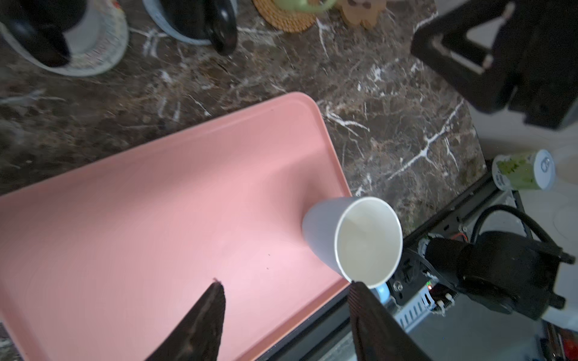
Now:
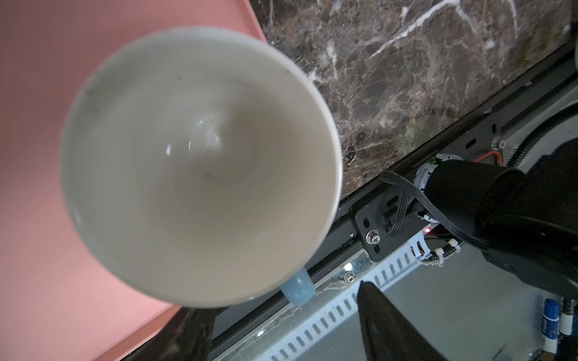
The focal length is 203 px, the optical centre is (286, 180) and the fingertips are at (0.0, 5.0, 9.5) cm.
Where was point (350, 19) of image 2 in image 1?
[376, 163]
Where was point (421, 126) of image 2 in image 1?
[416, 216]
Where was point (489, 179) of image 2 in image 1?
[458, 250]
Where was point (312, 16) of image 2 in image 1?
[360, 162]
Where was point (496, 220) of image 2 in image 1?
[465, 276]
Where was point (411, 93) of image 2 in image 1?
[409, 198]
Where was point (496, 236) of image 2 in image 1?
[467, 285]
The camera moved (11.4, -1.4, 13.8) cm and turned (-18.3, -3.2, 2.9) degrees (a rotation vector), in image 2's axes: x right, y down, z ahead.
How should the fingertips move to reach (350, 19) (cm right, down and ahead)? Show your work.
In image 1: (376, 163)
Lens distortion: small, but non-square pixels can throw off triangulation
Depth: about 16.8 cm
Right of the camera: about 5.3 cm
Down from the camera: about -12.6 cm
Offset = (right, down, depth) - fingertips = (5.3, -12.6, 16.8) - (0.0, 5.0, 9.5) = (5.3, -17.6, 7.3) cm
Is that point where the fingertips would close? no
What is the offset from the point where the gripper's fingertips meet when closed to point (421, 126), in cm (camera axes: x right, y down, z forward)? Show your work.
In image 1: (416, 216)
Lens distortion: small, but non-square pixels can throw off triangulation
Depth: about 21.3 cm
Right of the camera: about 14.3 cm
Down from the camera: about -5.4 cm
Offset = (right, down, depth) - fingertips = (14.3, -5.4, 21.3) - (0.0, 5.0, 9.5) = (14.3, -10.4, 11.8) cm
Is that point where the fingertips would close? no
